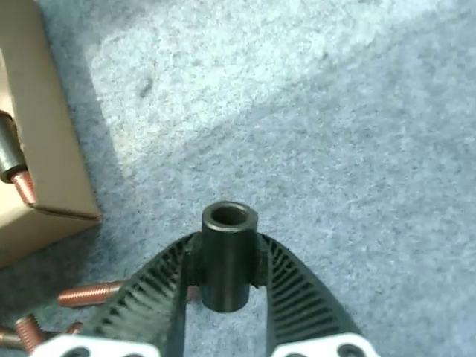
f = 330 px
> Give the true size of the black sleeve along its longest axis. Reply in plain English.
A ruler laid along the black sleeve would read about 1.5 inches.
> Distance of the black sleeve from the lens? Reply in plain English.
The distance from the camera to the black sleeve is 4.4 inches.
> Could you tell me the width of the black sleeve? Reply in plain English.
A grasp on the black sleeve requires a jaw opening of about 0.8 inches.
